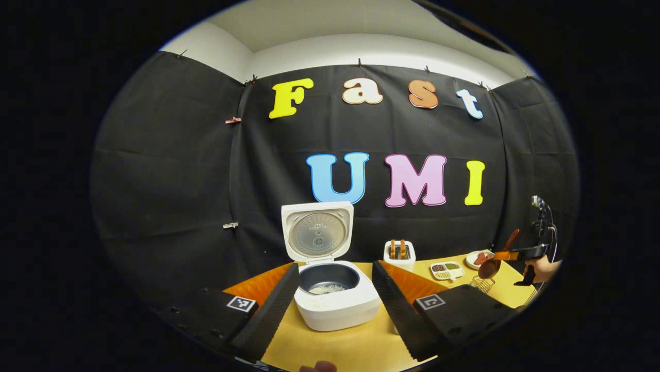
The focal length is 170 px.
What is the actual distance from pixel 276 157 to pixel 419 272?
102.3 cm

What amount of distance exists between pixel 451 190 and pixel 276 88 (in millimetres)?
1302

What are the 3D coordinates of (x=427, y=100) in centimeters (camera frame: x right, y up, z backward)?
(58.1, 59.6, -72.1)

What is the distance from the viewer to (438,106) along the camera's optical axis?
2.339 feet

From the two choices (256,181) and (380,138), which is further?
(256,181)

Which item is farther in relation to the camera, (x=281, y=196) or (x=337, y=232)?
(x=281, y=196)

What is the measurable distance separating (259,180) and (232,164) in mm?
224

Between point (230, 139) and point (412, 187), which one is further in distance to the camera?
point (230, 139)

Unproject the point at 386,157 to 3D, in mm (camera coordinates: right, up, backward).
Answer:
(292, 181, -798)

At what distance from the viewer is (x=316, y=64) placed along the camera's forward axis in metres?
0.833

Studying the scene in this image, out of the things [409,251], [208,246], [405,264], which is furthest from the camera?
[208,246]

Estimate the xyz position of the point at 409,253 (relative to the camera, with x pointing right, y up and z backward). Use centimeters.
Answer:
(31.4, -29.1, -55.1)

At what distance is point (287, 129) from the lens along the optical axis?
88.2 cm

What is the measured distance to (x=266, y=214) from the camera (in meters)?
0.920

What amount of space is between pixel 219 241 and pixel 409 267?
0.973 m

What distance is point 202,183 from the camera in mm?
694

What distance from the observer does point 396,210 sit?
80.3 centimetres

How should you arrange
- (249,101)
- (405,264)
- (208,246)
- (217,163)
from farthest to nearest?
(249,101)
(217,163)
(208,246)
(405,264)

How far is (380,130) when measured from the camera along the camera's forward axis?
797 mm

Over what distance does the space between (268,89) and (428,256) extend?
1.588 meters

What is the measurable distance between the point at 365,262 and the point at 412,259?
401 mm

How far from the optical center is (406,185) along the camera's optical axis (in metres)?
0.787

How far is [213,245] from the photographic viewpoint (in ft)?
2.334
